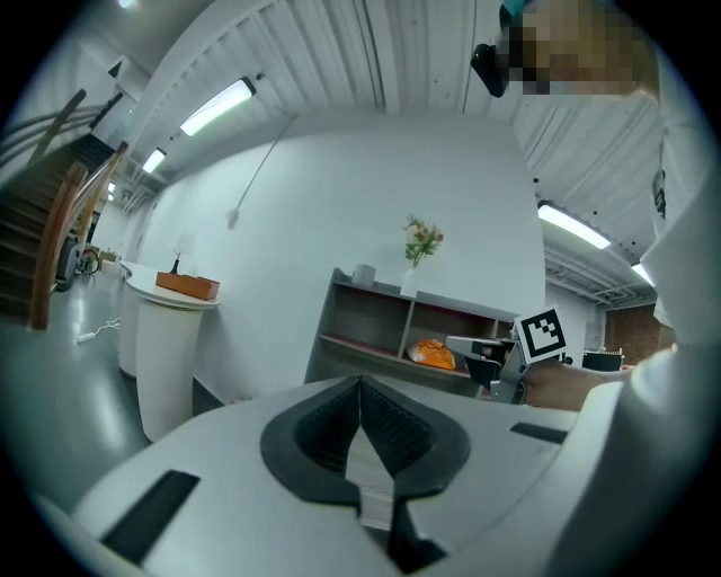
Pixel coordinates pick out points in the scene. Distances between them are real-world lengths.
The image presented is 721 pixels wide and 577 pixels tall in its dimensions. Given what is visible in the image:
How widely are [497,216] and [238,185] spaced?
1.911m

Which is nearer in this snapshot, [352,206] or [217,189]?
[352,206]

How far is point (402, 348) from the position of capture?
1.838ft

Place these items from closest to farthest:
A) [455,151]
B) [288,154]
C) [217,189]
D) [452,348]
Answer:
[452,348] < [455,151] < [288,154] < [217,189]

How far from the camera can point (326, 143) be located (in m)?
1.029

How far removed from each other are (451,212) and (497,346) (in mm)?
754

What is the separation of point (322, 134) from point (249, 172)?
71.3 centimetres

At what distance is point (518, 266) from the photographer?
63.0 centimetres

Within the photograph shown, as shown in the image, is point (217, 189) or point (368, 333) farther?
point (217, 189)

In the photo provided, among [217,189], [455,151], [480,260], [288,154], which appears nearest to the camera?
[480,260]

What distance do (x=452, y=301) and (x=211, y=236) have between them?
69.26 inches

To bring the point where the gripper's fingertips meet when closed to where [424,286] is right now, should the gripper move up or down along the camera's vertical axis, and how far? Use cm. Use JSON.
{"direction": "up", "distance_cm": 6.4}

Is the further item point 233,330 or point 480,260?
point 233,330

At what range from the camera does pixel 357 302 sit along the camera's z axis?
0.741 metres

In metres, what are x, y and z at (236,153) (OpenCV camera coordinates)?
(-1.396, -1.523, 1.351)

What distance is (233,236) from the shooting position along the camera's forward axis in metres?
1.036

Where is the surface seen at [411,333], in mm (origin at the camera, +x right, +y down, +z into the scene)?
(212, 181, 676)

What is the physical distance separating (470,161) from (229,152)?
249.7cm

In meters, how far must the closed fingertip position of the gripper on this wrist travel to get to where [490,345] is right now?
0.215

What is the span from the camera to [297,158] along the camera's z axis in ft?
3.463

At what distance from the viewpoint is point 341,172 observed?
0.929m

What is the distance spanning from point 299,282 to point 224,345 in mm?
673

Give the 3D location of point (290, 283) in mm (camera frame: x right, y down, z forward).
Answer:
(-368, -31, 852)

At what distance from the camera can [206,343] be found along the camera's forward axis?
92.5 centimetres

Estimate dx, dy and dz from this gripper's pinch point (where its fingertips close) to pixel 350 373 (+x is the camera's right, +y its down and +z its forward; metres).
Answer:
(-0.049, 0.309, 0.577)

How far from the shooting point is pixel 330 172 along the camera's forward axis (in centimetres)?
94.8

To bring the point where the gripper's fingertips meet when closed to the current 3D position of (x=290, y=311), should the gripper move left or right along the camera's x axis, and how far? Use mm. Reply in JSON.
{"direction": "left", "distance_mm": 364}
